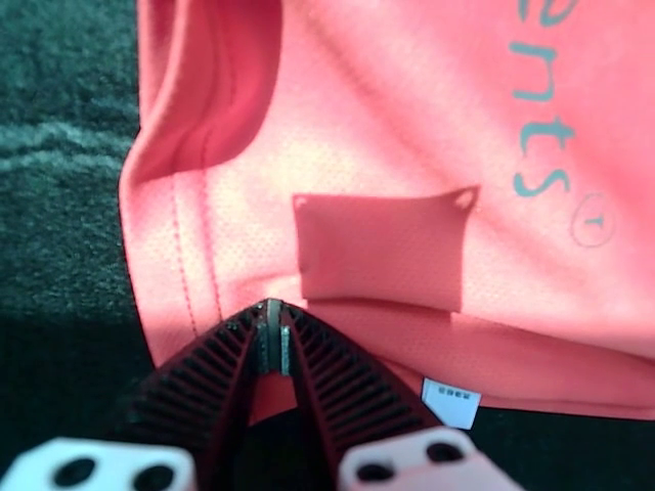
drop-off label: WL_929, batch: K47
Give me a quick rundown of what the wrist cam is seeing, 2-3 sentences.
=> A pinkish-red piece of fabric, likely a garment, lies on a dark surface with part of some teal lettering visible at the upper right. A darker, roughly rectangular patch shows near the middle, and a small white tag sticks out at the bottom edge. Two black ribbed gripper fingers come in from the bottom of the frame.
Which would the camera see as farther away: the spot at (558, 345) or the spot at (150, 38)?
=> The spot at (558, 345) is the more distant one.
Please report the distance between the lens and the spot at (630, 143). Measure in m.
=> Roughly 0.122 m.
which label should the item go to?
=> WL_929
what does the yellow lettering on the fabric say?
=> It's teal, not yellow; visible part reads "ents"
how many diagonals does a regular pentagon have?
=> A regular pentagon has five diagonals.
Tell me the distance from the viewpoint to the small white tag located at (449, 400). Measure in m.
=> Roughly 0.131 m.
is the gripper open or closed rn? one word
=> Closed
